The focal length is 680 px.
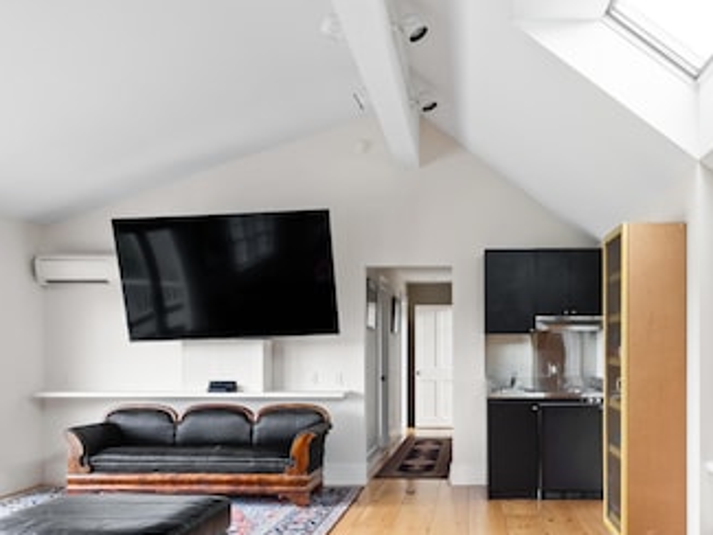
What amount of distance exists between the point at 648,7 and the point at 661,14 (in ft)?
0.24

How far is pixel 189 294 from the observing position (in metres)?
6.12

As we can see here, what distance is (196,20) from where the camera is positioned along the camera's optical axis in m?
4.18

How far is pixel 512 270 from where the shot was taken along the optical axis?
5.80 meters

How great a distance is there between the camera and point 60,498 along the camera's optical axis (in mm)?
3569

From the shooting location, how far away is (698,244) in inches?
129

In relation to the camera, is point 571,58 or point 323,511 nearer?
point 571,58

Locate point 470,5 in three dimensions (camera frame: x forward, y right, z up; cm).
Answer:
(357, 60, 132)

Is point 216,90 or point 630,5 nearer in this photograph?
point 630,5

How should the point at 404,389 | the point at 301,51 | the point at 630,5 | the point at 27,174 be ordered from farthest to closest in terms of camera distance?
the point at 404,389 > the point at 27,174 > the point at 301,51 > the point at 630,5

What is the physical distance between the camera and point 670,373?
340cm

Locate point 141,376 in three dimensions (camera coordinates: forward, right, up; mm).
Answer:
(6594, -1957, -1035)

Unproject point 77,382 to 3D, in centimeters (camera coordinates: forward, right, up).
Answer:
(669, -255, -110)

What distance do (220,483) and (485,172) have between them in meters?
3.55

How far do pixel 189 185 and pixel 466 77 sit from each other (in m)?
3.16

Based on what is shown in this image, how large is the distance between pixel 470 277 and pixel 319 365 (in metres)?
1.62

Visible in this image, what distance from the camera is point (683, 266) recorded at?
3.44 meters

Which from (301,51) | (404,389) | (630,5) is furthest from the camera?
(404,389)

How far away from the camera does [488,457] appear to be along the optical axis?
5.33 metres

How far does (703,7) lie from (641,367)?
1744 millimetres

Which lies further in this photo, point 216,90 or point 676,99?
point 216,90

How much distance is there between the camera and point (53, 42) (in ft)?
13.5

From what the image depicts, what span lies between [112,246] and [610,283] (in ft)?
15.4
